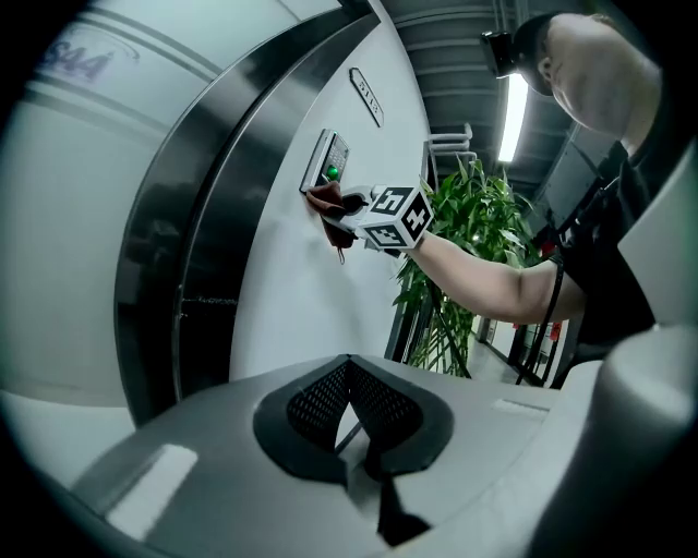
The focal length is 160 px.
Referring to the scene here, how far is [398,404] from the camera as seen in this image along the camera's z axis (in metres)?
0.063

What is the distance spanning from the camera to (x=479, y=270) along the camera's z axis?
9.85 inches

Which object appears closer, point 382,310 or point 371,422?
point 371,422

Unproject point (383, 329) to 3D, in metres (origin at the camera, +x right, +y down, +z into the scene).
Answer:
(0.191, 0.293, 0.897)

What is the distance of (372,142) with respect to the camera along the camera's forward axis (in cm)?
50.8

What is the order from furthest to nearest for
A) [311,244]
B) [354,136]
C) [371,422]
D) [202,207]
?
[354,136]
[311,244]
[202,207]
[371,422]

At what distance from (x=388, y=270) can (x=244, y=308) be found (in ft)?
2.194

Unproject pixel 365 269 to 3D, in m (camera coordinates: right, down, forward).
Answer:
(0.060, -0.030, 0.602)

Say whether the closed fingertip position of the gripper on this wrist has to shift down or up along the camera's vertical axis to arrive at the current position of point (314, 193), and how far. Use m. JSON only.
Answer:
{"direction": "up", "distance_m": 0.204}

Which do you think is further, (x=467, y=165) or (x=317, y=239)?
(x=467, y=165)

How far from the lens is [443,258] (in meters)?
0.265

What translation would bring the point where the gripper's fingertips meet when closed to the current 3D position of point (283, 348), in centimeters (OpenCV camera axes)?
(-15.9, 10.7, 23.3)

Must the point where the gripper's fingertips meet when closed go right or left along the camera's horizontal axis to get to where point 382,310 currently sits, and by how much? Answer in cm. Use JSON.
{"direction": "right", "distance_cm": 15.8}

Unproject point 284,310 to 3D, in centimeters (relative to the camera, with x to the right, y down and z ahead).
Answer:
(-14.0, 6.9, 33.5)

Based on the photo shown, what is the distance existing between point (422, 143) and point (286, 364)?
1788 millimetres

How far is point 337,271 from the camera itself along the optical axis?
1.527ft

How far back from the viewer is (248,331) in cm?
27.1

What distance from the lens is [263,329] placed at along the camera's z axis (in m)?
0.298

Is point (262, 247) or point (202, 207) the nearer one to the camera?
point (202, 207)

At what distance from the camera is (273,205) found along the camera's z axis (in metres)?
0.277

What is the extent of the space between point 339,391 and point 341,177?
0.482 metres

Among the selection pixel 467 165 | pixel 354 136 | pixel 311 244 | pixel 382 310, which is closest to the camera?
pixel 311 244

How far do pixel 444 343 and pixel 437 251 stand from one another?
0.646 metres

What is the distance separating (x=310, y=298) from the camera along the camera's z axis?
15.48 inches

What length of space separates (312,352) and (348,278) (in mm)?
245

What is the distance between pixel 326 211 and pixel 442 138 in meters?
2.064

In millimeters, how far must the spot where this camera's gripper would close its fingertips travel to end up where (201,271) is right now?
225
